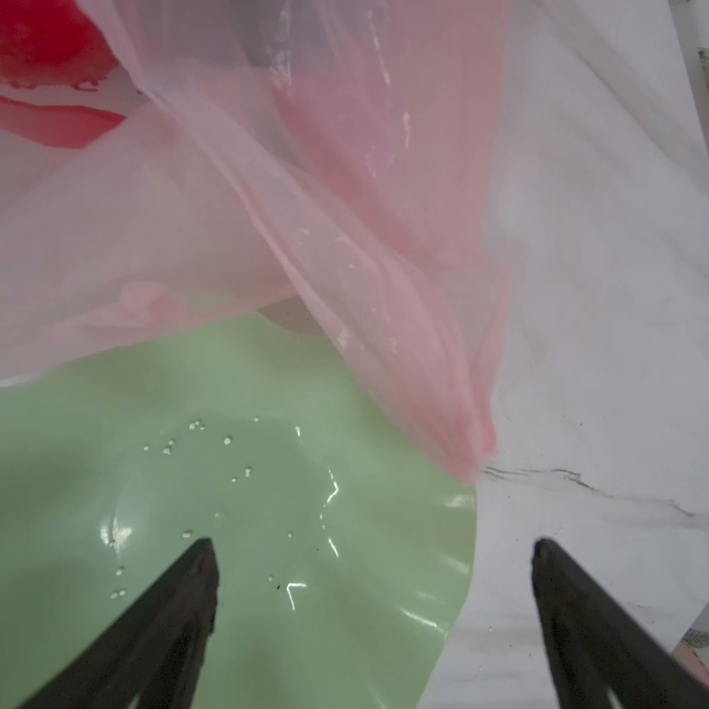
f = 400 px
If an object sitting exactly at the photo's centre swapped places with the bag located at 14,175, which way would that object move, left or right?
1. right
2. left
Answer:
2.
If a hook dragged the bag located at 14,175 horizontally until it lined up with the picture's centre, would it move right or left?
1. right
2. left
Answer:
1.
